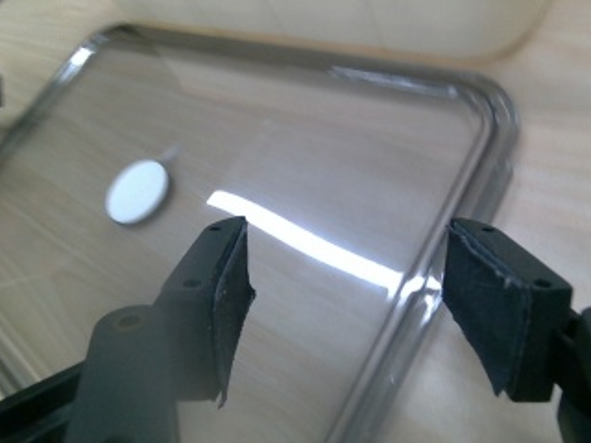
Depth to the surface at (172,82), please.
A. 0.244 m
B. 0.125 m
A.
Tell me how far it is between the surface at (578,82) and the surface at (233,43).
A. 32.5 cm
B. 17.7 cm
B.
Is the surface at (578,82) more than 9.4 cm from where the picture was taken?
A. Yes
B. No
A.
